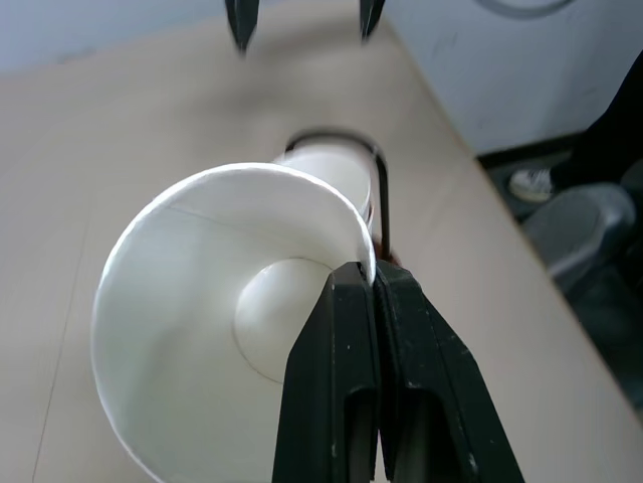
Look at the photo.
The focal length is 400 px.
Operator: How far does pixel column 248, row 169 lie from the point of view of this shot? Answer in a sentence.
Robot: Pixel column 248, row 169 sits 9.3 centimetres from the camera.
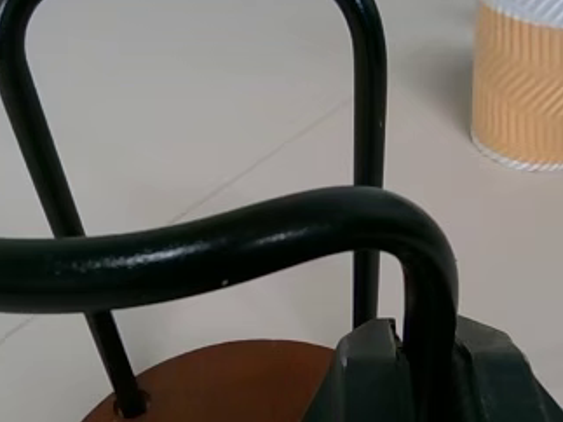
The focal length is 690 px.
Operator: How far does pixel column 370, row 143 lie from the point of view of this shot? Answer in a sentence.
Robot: Pixel column 370, row 143 sits 11.8 centimetres from the camera.
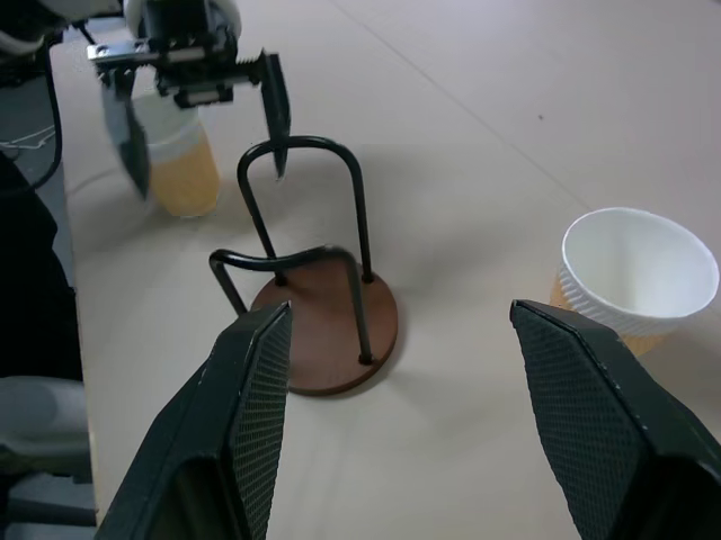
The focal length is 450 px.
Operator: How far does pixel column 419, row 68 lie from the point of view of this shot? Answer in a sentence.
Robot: Pixel column 419, row 68 sits 51.1 centimetres from the camera.
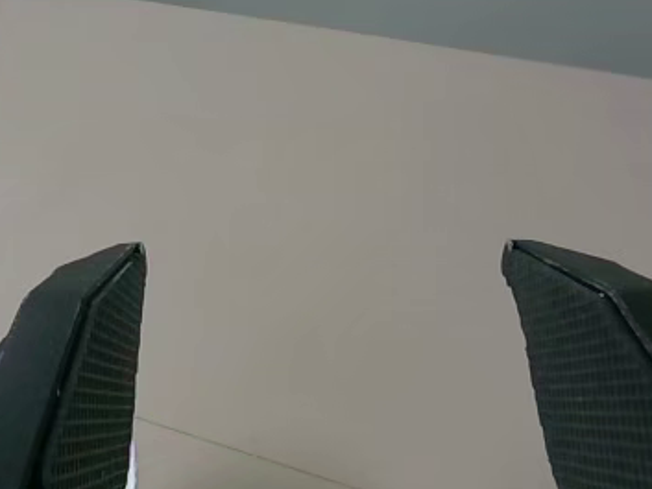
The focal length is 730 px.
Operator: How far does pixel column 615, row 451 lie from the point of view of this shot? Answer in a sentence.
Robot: Pixel column 615, row 451 sits 7.9 centimetres from the camera.
